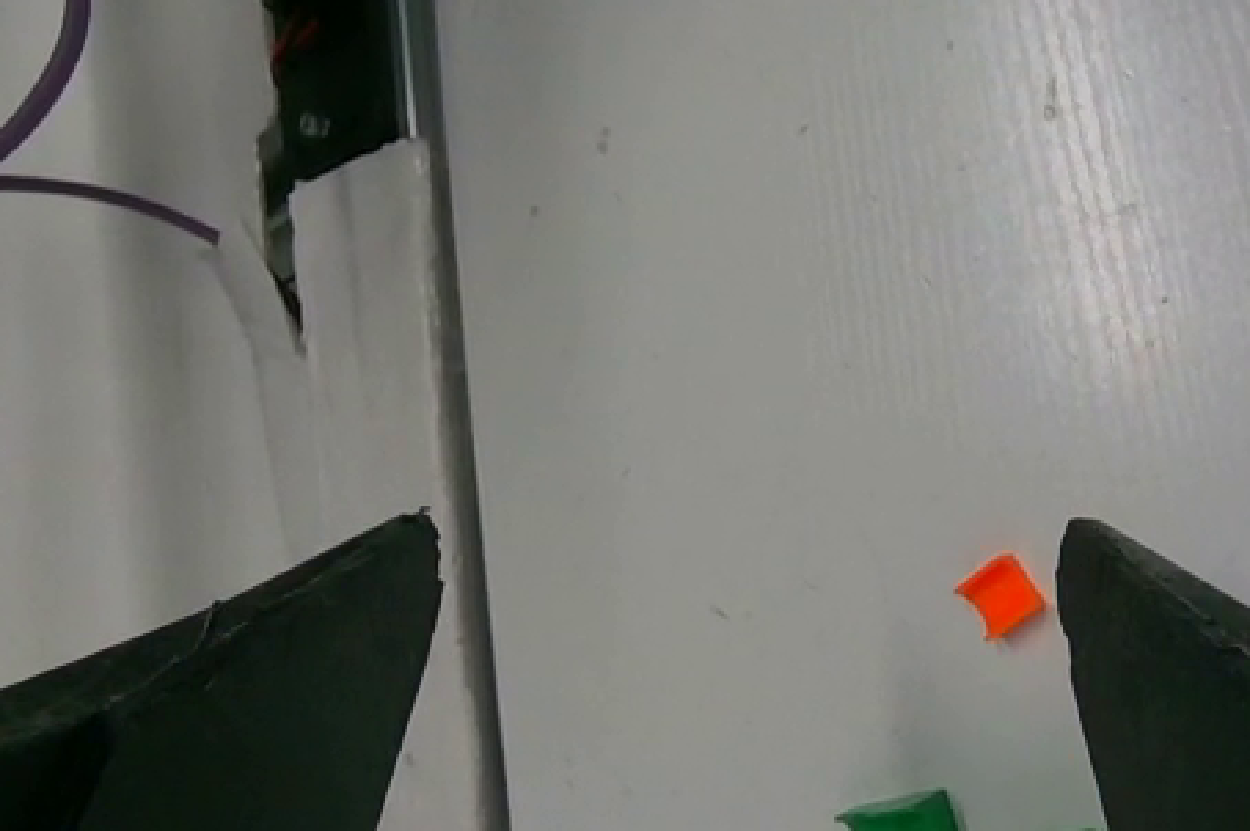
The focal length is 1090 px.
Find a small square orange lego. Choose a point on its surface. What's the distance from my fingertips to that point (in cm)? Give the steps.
Where the fingertips would meet: pixel (742, 541), depth ≈ 14.9 cm
Small square orange lego: pixel (1000, 590), depth ≈ 27.6 cm
Forward = object depth - fingertip depth = 27.6 - 14.9 = 12.7 cm
Right of the fingertips ≈ 6.1 cm
Down from the fingertips ≈ 2.8 cm
Distance = √(forward² + right² + down²) = √(12.7² + 6.1² + 2.8²) = 14.4 cm
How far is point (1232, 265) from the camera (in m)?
0.250
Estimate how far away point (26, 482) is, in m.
0.667
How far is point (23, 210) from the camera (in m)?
0.681
